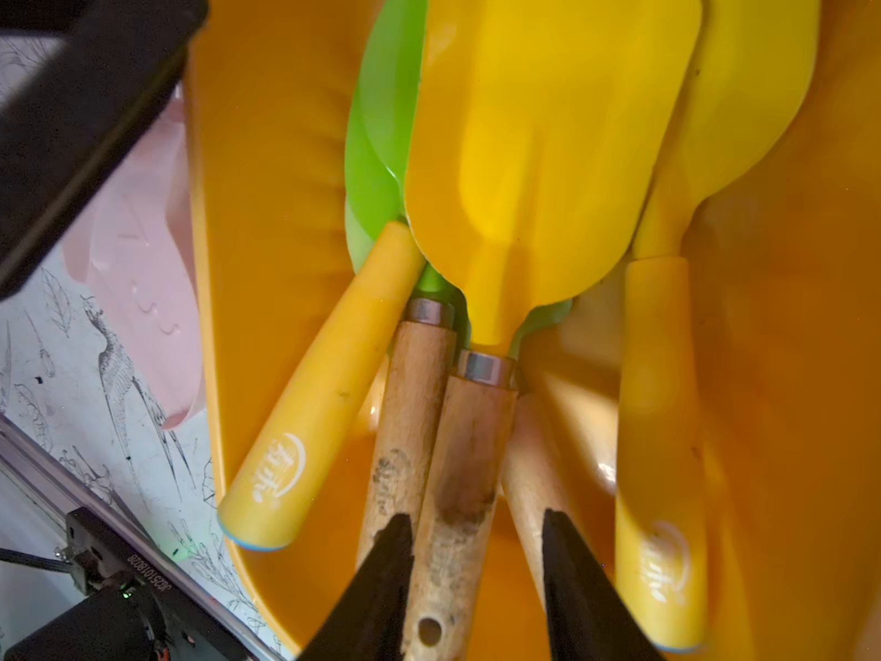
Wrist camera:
The lateral shift required before the jaws line up with the yellow shovel at (756, 49) is 7cm right.
Projected onto the approach axis, the distance from the fingertips to the yellow shovel at (756, 49) comes to 5cm.
Relative to the jaws, the side-to-side position of the shallow yellow plastic storage box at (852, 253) is 8cm right.
The z-distance from the camera to the shallow yellow plastic storage box is 8cm.
